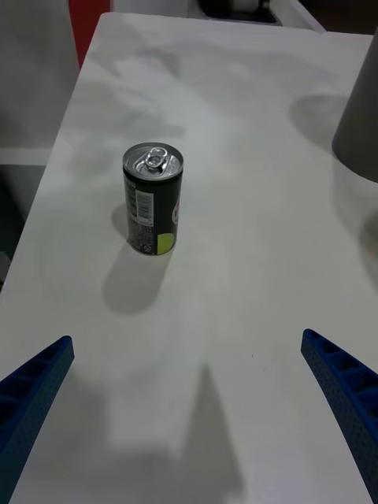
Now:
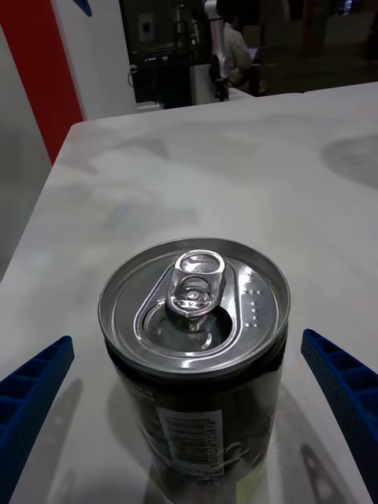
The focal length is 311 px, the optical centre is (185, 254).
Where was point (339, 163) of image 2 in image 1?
[300, 114]
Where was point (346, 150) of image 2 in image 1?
[313, 104]
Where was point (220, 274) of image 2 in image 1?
[164, 156]
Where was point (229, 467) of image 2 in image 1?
[155, 223]
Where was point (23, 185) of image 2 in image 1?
[47, 61]
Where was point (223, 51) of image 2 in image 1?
out of view
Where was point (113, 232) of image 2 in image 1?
[126, 129]
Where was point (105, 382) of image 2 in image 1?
[112, 206]
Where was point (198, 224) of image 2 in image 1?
[182, 137]
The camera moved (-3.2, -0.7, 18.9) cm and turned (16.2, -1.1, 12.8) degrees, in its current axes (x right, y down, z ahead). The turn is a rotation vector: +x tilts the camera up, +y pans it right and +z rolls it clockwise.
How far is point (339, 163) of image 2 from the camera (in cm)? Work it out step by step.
Same point in image 1: (300, 114)
Lens distortion: small
Corrected for the turn = (300, 114) rotated by (-16.2, 1.1, -12.8) degrees = (274, 189)
Disparity in x = 274 - 339 = -65 px
Pixels from centre = 274 - 185 = 89 px
Depth = (focal length * move right - pixels from centre * move ahead) / disparity = (311 * (-3.2) - 89 * 18.9) / (-65) = (-995.2 - 1682.1) / (-65) = -2677.3 / (-65) = 41.2 cm
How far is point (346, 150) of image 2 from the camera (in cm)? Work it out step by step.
Same point in image 1: (313, 104)
Lens distortion: small
Corrected for the turn = (313, 104) rotated by (-16.2, 1.1, -12.8) degrees = (283, 178)
Disparity in x = 283 - 346 = -63 px
Pixels from centre = 283 - 185 = 98 px
Depth = (focal length * move right - pixels from centre * move ahead) / disparity = (311 * (-3.2) - 98 * 18.9) / (-63) = (-995.2 - 1852.2) / (-63) = -2847.4 / (-63) = 45.2 cm
